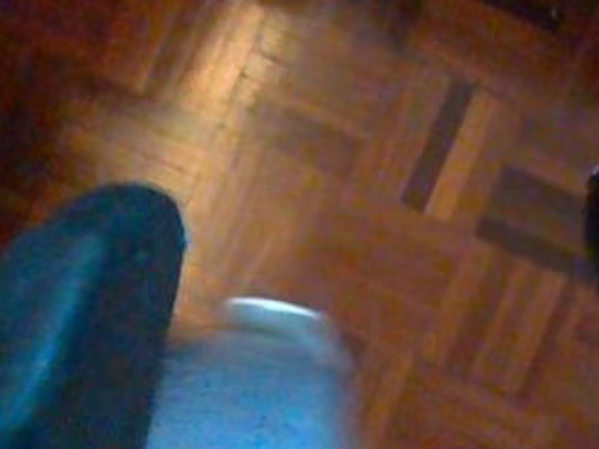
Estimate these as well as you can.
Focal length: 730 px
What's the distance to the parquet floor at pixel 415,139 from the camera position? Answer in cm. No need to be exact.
68 centimetres.
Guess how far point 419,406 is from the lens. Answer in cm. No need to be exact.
68 centimetres.
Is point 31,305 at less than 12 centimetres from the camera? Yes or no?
Yes.
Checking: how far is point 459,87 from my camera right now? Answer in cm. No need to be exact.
68 centimetres.
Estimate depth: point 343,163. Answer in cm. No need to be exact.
68 centimetres.
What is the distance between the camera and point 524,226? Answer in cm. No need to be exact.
68 centimetres.
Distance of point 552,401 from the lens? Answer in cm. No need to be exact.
68 centimetres.
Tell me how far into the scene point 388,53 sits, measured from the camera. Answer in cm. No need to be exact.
68 centimetres.
